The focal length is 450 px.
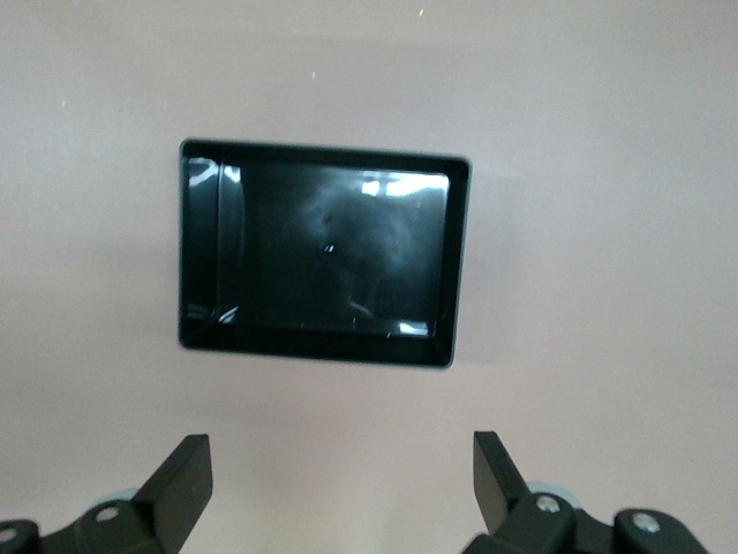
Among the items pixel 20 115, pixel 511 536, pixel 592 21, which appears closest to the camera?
pixel 511 536

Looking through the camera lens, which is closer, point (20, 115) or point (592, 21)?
point (592, 21)

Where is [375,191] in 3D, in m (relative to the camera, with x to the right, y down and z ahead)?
(0.004, -0.114, 0.580)

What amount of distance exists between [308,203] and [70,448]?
502mm

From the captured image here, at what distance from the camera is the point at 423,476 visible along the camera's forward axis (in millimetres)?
633

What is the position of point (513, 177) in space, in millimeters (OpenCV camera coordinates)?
(181, -130, 570)

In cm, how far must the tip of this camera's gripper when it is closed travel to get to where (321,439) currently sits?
50.1

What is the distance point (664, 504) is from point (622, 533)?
69.5 cm

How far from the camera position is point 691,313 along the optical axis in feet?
1.921

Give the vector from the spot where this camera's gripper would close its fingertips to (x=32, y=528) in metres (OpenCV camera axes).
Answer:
(-0.064, -0.005, -0.066)

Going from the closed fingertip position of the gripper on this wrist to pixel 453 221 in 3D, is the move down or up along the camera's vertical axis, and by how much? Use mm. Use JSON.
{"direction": "up", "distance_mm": 131}

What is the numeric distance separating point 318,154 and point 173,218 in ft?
0.756

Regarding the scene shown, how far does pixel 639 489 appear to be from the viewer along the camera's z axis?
62.4 centimetres

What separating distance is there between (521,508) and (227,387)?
0.582m

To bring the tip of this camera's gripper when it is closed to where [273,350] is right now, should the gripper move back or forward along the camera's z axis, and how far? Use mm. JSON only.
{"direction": "forward", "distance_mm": 391}

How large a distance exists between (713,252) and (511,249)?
0.260m

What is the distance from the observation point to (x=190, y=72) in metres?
0.566

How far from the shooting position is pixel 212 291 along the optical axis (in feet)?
1.972

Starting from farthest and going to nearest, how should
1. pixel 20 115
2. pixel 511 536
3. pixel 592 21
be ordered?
pixel 20 115
pixel 592 21
pixel 511 536

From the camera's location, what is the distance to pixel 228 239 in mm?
598

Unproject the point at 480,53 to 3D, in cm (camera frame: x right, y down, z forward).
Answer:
(13.4, -27.9, 54.9)

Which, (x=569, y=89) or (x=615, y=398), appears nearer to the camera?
(x=569, y=89)

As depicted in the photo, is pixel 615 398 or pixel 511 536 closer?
pixel 511 536

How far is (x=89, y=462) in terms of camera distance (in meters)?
0.650

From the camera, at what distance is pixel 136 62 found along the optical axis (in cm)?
56.7

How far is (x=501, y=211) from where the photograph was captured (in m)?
0.577

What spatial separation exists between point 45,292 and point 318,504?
19.25 inches
